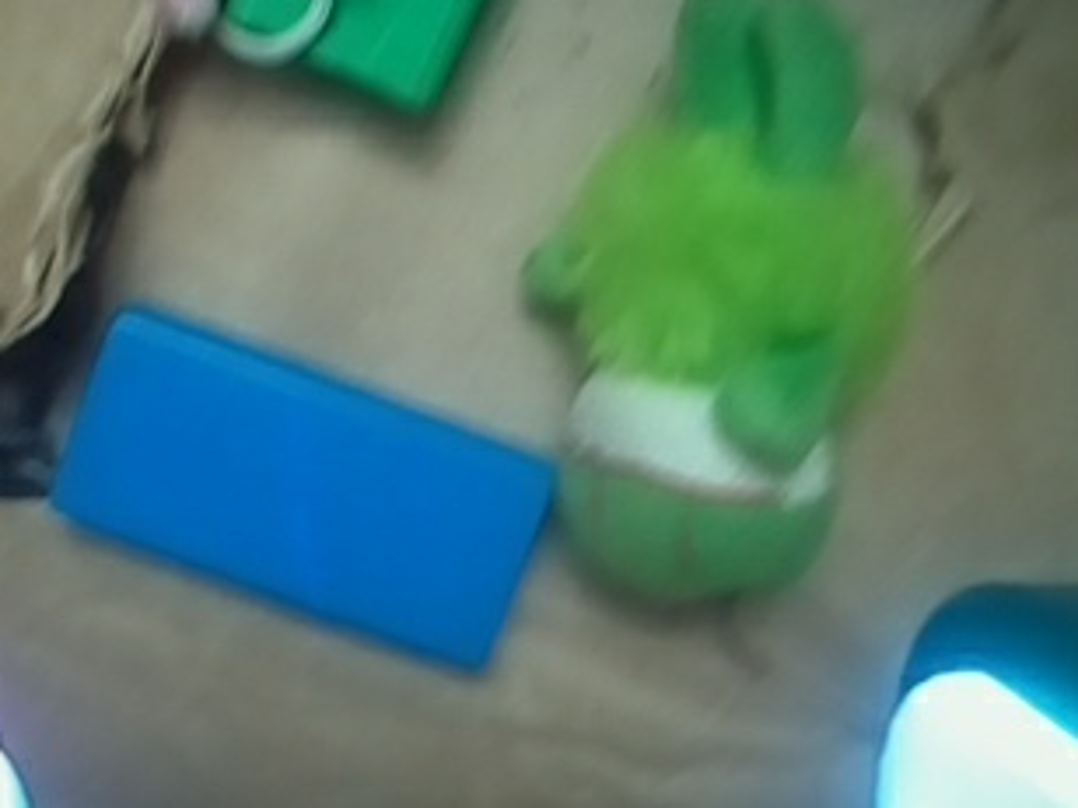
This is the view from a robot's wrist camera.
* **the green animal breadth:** 4.5 cm
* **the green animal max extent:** 7.4 cm
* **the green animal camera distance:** 13.3 cm
